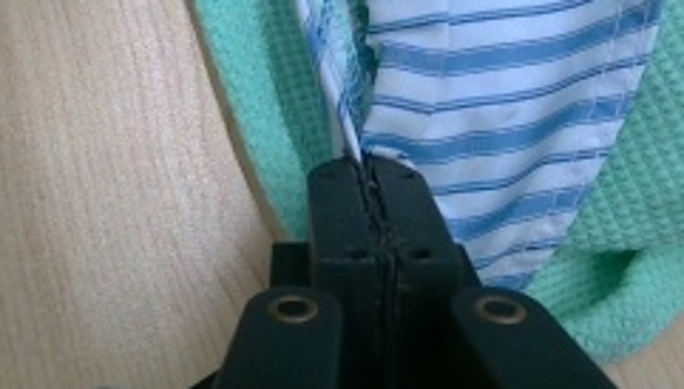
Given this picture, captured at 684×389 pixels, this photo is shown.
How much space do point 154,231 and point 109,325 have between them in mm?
17

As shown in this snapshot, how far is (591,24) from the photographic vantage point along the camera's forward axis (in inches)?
4.77

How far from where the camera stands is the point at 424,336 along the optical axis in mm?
79

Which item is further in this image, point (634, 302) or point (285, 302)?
point (634, 302)

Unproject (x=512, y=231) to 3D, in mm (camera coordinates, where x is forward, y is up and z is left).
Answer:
(107, -6, -29)

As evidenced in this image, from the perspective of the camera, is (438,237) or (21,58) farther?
(21,58)

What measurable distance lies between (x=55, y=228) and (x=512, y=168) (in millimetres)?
79

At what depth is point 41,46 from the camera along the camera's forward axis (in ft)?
0.34

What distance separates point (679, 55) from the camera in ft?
0.39

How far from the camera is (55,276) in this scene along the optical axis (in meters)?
0.10

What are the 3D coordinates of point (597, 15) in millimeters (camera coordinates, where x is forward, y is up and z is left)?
(122, 35, -50)

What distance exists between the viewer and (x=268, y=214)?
111mm

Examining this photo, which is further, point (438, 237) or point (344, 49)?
point (344, 49)

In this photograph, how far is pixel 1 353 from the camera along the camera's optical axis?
0.09 m

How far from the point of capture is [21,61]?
0.339 feet

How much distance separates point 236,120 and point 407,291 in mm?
53

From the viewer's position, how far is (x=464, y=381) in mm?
70

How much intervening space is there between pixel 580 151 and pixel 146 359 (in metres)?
0.08

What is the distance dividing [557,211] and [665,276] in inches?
1.24

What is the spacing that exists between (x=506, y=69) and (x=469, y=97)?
0.01 meters

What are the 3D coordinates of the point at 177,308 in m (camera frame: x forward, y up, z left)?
(0.103, -0.019, 0.028)
